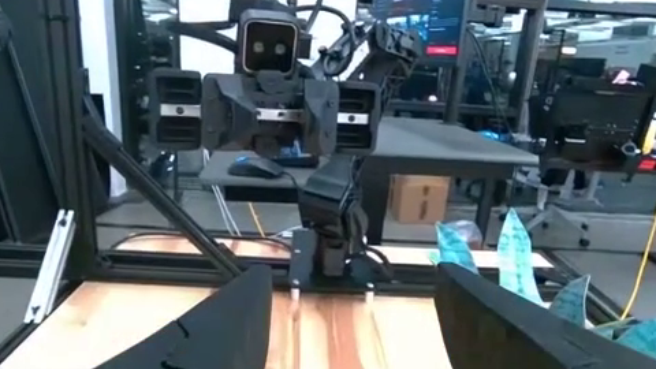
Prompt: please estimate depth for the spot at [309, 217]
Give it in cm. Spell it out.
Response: Sixty-four centimetres

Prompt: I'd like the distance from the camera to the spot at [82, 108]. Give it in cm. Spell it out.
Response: Fifty-six centimetres

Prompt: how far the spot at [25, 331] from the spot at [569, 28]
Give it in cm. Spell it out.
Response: Four hundred eighteen centimetres

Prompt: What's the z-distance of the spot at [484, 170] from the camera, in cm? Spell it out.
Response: One hundred three centimetres

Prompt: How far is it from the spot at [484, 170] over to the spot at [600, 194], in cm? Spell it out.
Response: Three hundred seven centimetres

